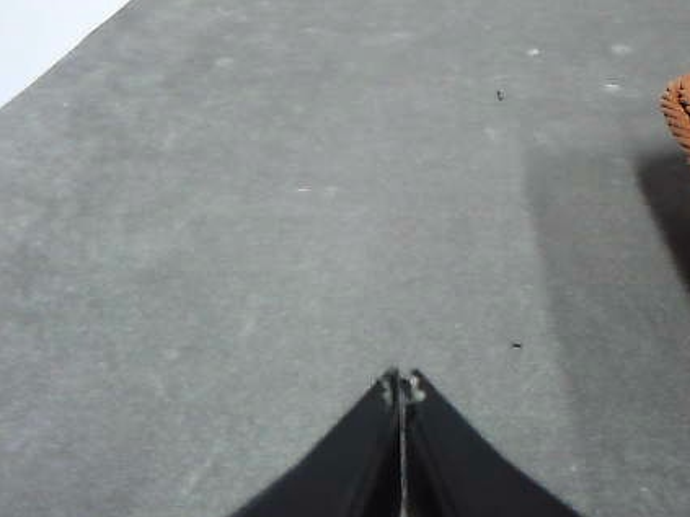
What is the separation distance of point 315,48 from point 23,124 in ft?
0.712

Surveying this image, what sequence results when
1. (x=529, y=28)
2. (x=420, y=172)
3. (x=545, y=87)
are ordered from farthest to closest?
(x=529, y=28) > (x=545, y=87) > (x=420, y=172)

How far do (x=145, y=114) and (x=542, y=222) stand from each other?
0.275 meters

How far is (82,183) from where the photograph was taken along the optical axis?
42.9 cm

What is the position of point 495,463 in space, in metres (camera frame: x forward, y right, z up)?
(0.094, 0.019, -0.026)

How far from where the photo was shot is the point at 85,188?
0.425 metres

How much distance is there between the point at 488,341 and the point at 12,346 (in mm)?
198

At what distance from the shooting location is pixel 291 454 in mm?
265

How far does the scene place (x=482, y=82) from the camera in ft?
1.664

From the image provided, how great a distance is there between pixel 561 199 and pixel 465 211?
52mm

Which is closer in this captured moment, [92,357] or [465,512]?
[465,512]

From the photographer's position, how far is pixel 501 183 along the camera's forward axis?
1.304 feet

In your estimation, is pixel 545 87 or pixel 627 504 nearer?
pixel 627 504

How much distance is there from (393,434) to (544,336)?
204mm

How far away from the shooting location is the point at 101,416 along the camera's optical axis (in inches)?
11.28

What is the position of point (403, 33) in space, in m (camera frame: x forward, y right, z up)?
(0.594, 0.047, 0.182)

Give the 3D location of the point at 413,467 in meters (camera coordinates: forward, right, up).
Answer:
(0.109, 0.010, -0.031)

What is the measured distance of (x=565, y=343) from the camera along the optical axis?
0.296 m

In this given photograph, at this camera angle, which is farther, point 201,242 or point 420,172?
point 420,172

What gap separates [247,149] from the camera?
0.449 meters

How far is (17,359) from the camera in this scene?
0.316 m

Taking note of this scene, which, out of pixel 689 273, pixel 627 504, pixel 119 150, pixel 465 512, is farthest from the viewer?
pixel 119 150

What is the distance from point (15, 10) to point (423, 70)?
0.459 m
